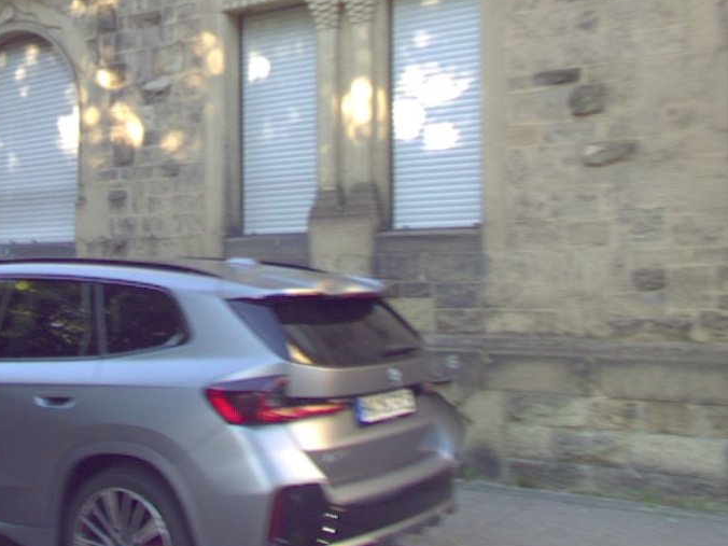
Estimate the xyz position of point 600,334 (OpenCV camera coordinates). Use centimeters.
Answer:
(148, 39, 768)

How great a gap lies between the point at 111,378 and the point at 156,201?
4912 millimetres

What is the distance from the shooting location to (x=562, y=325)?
7.76 meters

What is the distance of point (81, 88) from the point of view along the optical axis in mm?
9852

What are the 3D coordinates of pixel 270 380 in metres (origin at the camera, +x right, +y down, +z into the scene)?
(-0.38, 0.42, 4.37)

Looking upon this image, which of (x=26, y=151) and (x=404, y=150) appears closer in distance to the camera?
(x=404, y=150)

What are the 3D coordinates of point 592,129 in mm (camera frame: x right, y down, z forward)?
(1447, -924, 7702)

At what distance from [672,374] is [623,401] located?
1.12 ft

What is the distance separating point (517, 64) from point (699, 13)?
3.74 feet

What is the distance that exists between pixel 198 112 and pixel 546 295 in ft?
10.8

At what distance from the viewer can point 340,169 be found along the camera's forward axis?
8.67 m

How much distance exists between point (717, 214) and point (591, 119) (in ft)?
3.15

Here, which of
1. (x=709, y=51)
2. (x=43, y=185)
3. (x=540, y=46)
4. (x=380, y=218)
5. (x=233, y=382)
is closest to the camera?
(x=233, y=382)

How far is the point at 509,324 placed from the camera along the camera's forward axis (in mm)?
7918

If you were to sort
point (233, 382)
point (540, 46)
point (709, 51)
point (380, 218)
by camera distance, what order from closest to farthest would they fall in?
1. point (233, 382)
2. point (709, 51)
3. point (540, 46)
4. point (380, 218)

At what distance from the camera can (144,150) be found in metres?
9.45

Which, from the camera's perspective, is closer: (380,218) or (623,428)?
(623,428)

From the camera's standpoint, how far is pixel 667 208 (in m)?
7.48

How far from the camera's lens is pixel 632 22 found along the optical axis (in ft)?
24.9

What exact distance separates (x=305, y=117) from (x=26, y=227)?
3.31 meters

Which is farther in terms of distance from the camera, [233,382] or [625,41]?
[625,41]

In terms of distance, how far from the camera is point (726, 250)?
7.33 metres

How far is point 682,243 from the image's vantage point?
24.5ft
